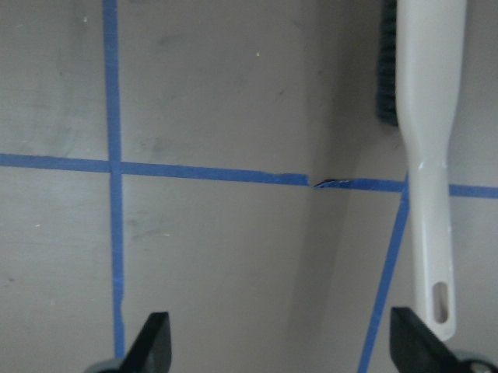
The approach depth from the fingertips to the brush handle @ x=429, y=25 is about 65 millimeters.
To point right at the brush handle @ x=429, y=25, the image-frame shift for the gripper is up.
With respect to the gripper tips, the lateral displacement of the brush handle @ x=429, y=25 is 92 millimeters right.
